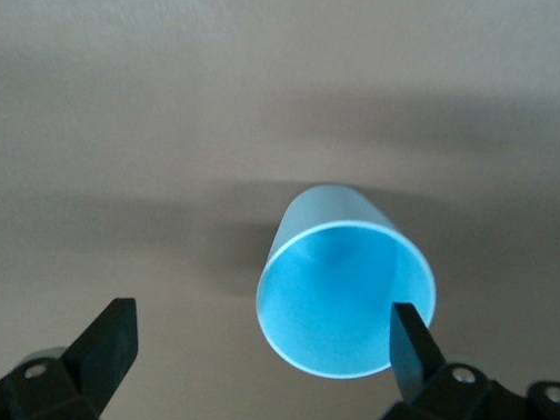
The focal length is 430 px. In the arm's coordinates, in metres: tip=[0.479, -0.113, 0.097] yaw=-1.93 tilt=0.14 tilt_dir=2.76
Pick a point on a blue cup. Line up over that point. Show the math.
Blue cup: pixel (340, 263)
Spot straight below the gripper: (268, 285)
Gap right in the picture ≈ 0.041 m
Gap up in the picture ≈ -0.026 m, ignoring height (the point only appears above the landing spot because of the viewpoint)
Picture right, in the arm's axes = (cos(yaw), sin(yaw)) = (cos(-1.93), sin(-1.93)) = (-0.352, -0.936)
Picture up, in the arm's axes = (-sin(yaw), cos(yaw)) = (0.936, -0.352)
Move = gap right * picture right + gap up * picture up = 0.041 * (-0.352, -0.936) + (-0.026) * (0.936, -0.352) = (-0.039, -0.029) m
Target = tip + move = (0.479, -0.113) + (-0.039, -0.029) = (0.440, -0.142) m
Distance to move = sqrt((-0.039)^2 + (-0.029)^2) = 0.049 m
Lined up before moving (within 0.02 m)? 0.049 >= 0.02, so no
